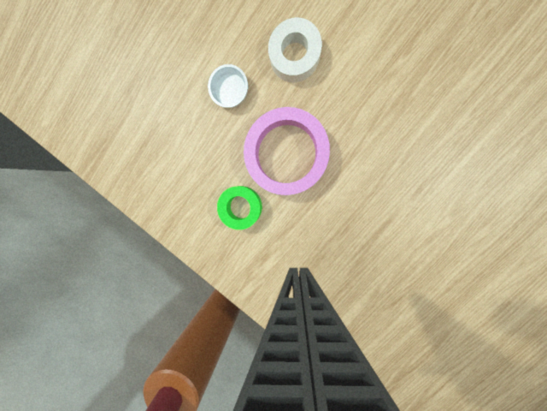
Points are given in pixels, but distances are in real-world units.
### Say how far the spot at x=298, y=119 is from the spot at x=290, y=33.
3.9 in

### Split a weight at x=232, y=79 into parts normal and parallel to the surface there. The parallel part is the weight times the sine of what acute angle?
1 deg

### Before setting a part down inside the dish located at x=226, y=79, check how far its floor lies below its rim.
0.5 in

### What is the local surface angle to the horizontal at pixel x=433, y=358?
0 deg

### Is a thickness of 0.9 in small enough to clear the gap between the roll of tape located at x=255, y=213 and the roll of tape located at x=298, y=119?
no

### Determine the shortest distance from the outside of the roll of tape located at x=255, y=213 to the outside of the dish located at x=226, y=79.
3.9 in

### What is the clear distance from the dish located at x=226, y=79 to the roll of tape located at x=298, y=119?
1.3 in

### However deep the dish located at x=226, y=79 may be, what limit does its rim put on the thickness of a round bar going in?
1.8 in

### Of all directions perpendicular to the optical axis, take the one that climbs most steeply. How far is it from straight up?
81 deg

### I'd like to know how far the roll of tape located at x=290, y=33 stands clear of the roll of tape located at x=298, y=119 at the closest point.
1.5 in

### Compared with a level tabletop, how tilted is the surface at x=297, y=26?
0 deg

